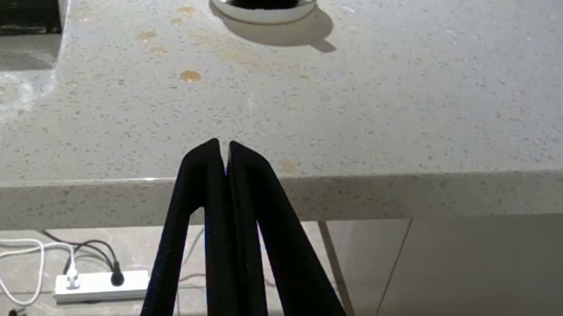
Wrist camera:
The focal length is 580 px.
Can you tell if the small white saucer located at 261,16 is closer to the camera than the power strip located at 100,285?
yes
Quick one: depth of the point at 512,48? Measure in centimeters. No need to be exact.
53
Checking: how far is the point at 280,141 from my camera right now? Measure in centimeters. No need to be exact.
40
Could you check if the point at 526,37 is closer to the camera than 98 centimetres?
yes
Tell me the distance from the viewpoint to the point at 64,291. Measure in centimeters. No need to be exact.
126
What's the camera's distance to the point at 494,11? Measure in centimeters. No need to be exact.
59
